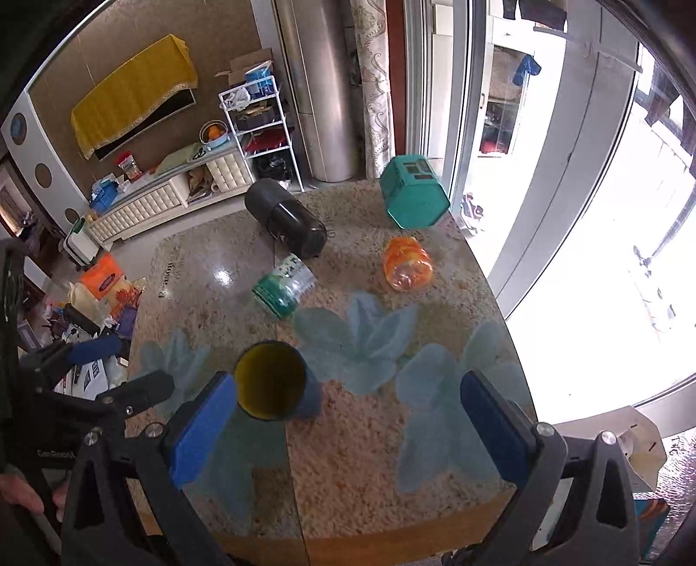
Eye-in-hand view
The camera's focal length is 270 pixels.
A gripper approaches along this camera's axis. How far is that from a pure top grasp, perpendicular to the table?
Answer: Roughly 34 deg.
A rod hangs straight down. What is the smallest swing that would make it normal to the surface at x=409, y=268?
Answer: Roughly 80 deg.
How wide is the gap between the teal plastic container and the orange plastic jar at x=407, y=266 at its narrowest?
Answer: Roughly 6.9 cm.
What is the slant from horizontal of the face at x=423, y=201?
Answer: Roughly 90 deg.
